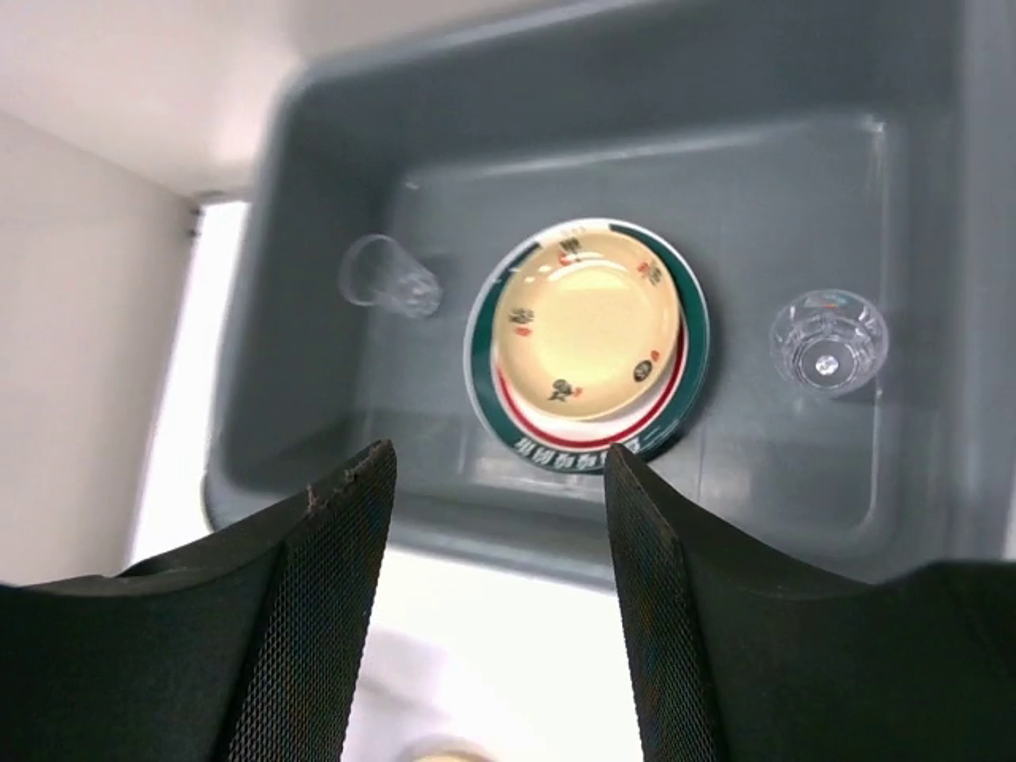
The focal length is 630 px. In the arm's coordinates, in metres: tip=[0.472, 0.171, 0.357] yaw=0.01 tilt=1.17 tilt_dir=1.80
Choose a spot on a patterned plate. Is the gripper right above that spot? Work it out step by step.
Patterned plate: pixel (556, 445)
Where the gripper would land: (736, 508)
Offset right in the image ~ -0.127 m
Offset up in the image ~ 0.049 m
Image right, in the arm's axes = (cos(yaw), sin(yaw)) = (cos(0.01), sin(0.01)) = (1.000, 0.010)
Image up, in the arm's axes = (-sin(yaw), cos(yaw)) = (-0.010, 1.000)
Move = offset right * image right + offset up * image up = -0.127 * (1.000, 0.010) + 0.049 * (-0.010, 1.000) = (-0.127, 0.048) m
Goal = tip + move = (0.472, 0.171) + (-0.127, 0.048) = (0.345, 0.219) m
Distance to move = sqrt((-0.127)**2 + 0.048**2) = 0.136 m
Lined up (within 0.02 m)? 0.136 >= 0.02, so no
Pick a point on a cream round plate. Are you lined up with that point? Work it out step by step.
Cream round plate: pixel (588, 318)
Where the gripper would land: (736, 508)
Offset right in the image ~ -0.098 m
Offset up in the image ~ 0.148 m
Image right, in the arm's axes = (cos(yaw), sin(yaw)) = (cos(0.01), sin(0.01)) = (1.000, 0.010)
Image up, in the arm's axes = (-sin(yaw), cos(yaw)) = (-0.010, 1.000)
Move = offset right * image right + offset up * image up = -0.098 * (1.000, 0.010) + 0.148 * (-0.010, 1.000) = (-0.099, 0.147) m
Goal = tip + move = (0.472, 0.171) + (-0.099, 0.147) = (0.373, 0.318) m
Distance to move = sqrt((-0.099)**2 + 0.147**2) = 0.177 m
Lined up (within 0.02 m)? 0.177 >= 0.02, so no
